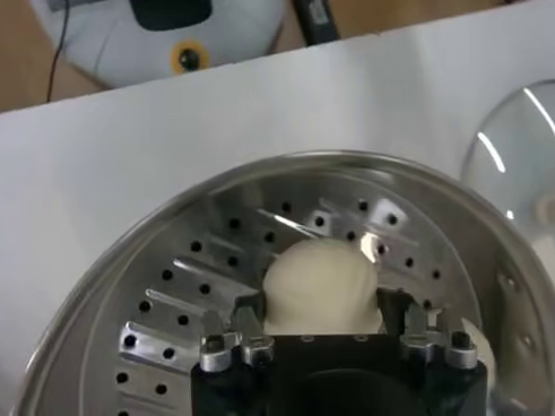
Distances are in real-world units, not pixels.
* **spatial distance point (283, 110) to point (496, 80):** 27.1 cm
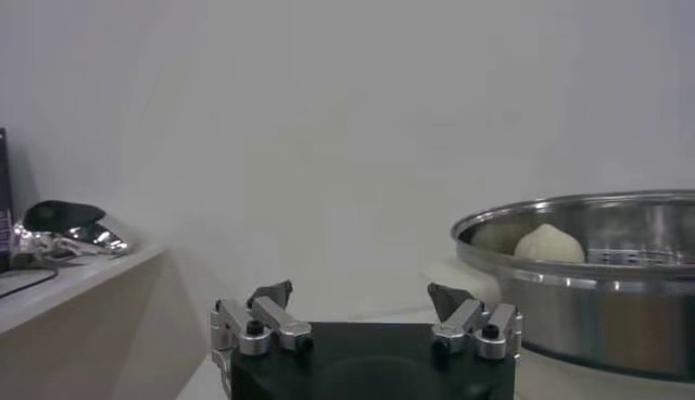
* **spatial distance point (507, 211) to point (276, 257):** 41.4 cm
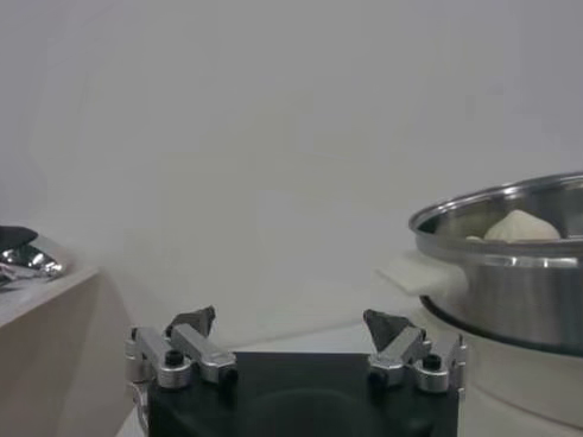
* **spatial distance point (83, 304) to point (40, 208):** 18.4 cm
